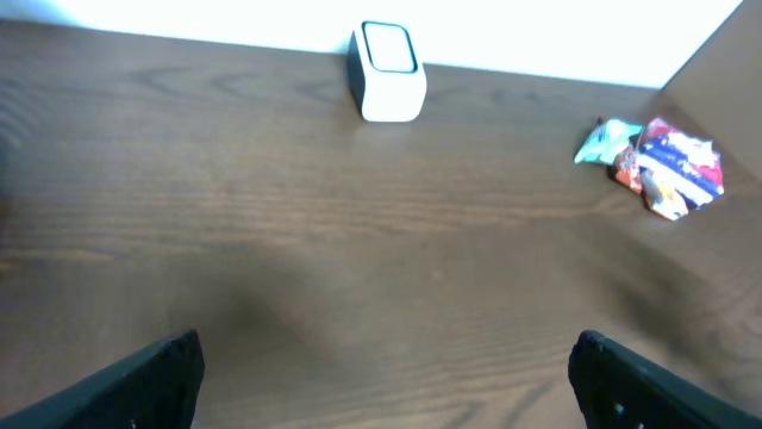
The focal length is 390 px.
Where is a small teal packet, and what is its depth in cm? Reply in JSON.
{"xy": [607, 142], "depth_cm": 59.7}
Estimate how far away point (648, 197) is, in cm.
58.8
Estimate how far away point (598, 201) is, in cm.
56.4
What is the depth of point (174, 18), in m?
0.512
